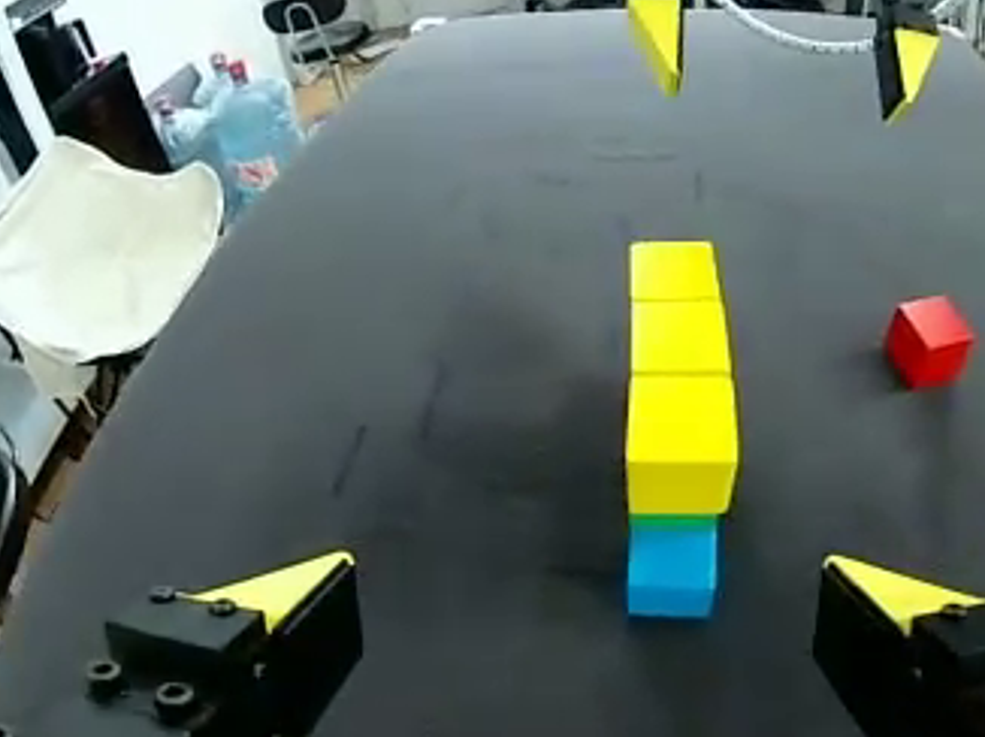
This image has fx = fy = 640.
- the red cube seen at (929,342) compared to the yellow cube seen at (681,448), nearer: The yellow cube
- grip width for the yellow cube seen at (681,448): 3.0 centimeters
